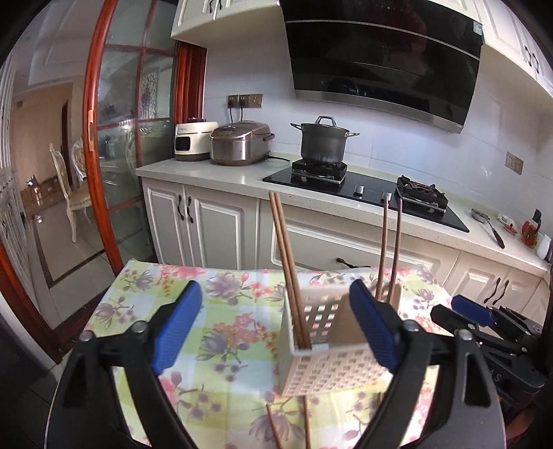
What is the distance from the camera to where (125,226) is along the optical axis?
1.158m

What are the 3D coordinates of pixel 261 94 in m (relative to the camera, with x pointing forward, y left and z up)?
(1.121, 0.086, 0.811)

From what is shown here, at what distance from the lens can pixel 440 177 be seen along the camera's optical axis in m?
0.897

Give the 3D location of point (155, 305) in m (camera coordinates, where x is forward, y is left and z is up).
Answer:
(0.340, 0.228, -0.148)

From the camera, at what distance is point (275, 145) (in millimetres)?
1231

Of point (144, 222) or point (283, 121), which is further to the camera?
point (144, 222)

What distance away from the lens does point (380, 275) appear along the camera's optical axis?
8.79 inches

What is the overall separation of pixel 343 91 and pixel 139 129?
1211 millimetres

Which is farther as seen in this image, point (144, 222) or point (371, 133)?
point (144, 222)

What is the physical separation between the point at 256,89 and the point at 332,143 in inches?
27.72

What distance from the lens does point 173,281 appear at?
0.406 metres

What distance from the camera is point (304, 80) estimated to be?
2.865ft

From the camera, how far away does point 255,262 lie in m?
0.890

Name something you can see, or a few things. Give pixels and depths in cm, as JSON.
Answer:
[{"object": "white holder", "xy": [328, 366], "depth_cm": 17.1}, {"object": "flowery tabletop", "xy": [235, 311], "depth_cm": 35.9}]

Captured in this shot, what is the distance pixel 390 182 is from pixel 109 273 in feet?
6.820

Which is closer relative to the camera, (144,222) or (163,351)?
(163,351)

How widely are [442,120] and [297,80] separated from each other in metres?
0.759

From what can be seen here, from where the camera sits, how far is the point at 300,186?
736 millimetres
